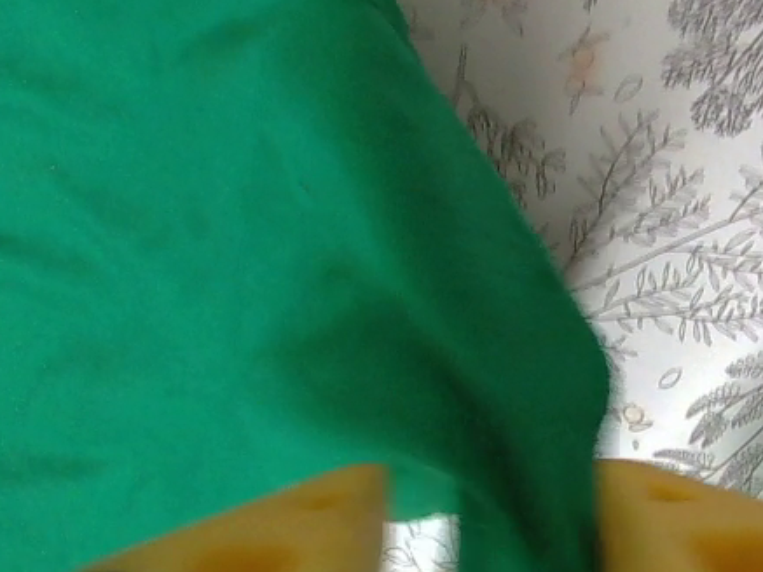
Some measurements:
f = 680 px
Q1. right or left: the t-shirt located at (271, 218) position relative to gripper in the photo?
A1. Left

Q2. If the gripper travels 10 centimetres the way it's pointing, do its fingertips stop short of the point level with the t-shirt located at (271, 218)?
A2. Yes

